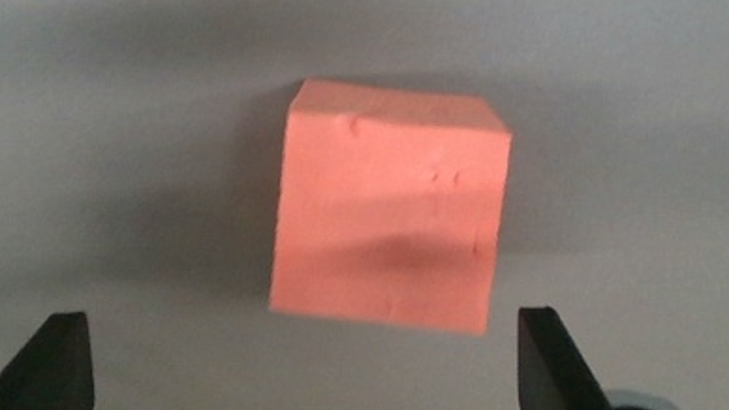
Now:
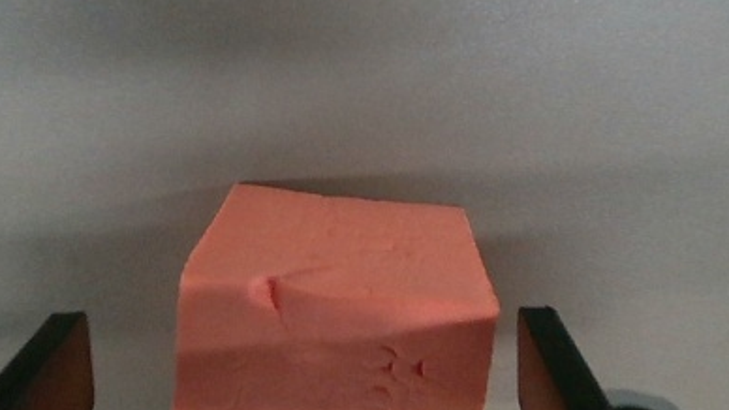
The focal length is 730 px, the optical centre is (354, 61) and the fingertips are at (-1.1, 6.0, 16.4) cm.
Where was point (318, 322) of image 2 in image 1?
[384, 143]
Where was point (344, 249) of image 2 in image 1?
[397, 111]
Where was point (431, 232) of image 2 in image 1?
[460, 104]
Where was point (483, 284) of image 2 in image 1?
[502, 125]
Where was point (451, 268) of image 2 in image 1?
[476, 124]
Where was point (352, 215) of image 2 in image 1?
[398, 98]
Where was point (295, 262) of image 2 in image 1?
[365, 111]
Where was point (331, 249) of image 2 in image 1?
[387, 111]
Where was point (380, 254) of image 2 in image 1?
[424, 112]
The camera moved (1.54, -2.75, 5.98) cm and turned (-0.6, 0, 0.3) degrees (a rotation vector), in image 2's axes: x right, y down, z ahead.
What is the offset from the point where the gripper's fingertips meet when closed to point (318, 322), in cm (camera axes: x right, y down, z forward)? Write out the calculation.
Same point in image 1: (384, 143)
Lens distortion: small
Corrected for the turn = (384, 143) rotated by (0.6, 0, -0.3) degrees = (384, 135)
Disparity in y = 135 - 322 = -187 px
Pixels from centre = 135 - 61 = 74 px
Depth = (focal length * move down - pixels from centre * move ahead) / disparity = (730 * (-2.75) - 74 * 5.98) / (-187) = (-2007.5 - 442.52) / (-187) = -2450.02 / (-187) = 13.1 cm
Right of the camera = (x - centre x) * depth / focal length = (318 - 354) * 13.1 / 730 = -0.6 cm
Down from the camera = (y - centre y) * depth / focal length = (322 - 61) * 13.1 / 730 = 4.7 cm
From the fingertips = (right, down, depth) - fingertips = (-0.6, 4.7, 13.1) - (-1.1, 6.0, 16.4) = (0.5, -1.3, -3.3) cm
Between the fingers? maybe
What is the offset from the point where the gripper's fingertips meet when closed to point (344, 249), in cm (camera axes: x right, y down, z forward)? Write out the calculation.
Same point in image 1: (397, 111)
Lens distortion: small
Corrected for the turn = (397, 111) rotated by (0.6, 0, -0.3) degrees = (397, 103)
Disparity in y = 103 - 249 = -146 px
Pixels from centre = 103 - 61 = 42 px
Depth = (focal length * move down - pixels from centre * move ahead) / disparity = (730 * (-2.75) - 42 * 5.98) / (-146) = (-2007.5 - 251.16) / (-146) = -2258.66 / (-146) = 15.5 cm
Right of the camera = (x - centre x) * depth / focal length = (344 - 354) * 15.5 / 730 = -0.2 cm
Down from the camera = (y - centre y) * depth / focal length = (249 - 61) * 15.5 / 730 = 4.0 cm
From the fingertips = (right, down, depth) - fingertips = (-0.2, 4.0, 15.5) - (-1.1, 6.0, 16.4) = (0.9, -2.0, -0.9) cm
Between the fingers? no
